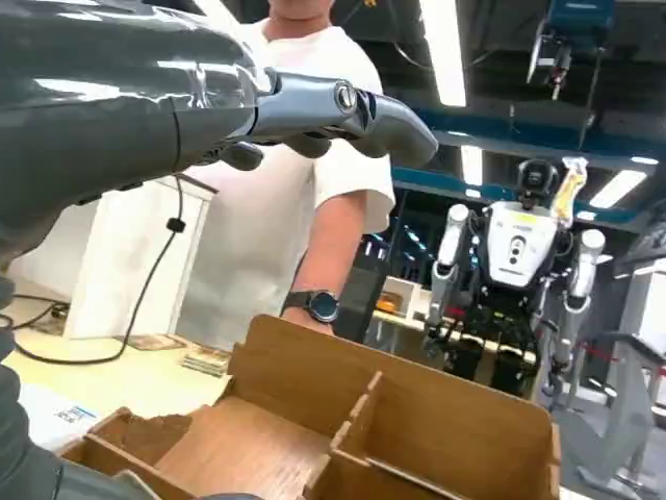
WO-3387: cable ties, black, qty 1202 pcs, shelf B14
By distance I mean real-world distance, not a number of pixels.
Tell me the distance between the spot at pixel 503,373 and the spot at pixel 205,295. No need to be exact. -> approx. 164 centimeters
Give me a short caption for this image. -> A dark robotic hand reaches over a wooden compartment box while a person in a white shirt stands behind it.
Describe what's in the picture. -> A glossy dark robot hand extends over a brown divided wooden box on a table, with a person in a white T-shirt and a dark watch behind it and a white and black humanoid robot in the background.
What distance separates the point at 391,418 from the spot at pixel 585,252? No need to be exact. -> approx. 195 centimeters
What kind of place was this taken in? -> An indoor robotics lab or workshop
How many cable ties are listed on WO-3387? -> WO-3387 lists 1202 pcs of cable ties.
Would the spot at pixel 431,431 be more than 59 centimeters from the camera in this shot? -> no
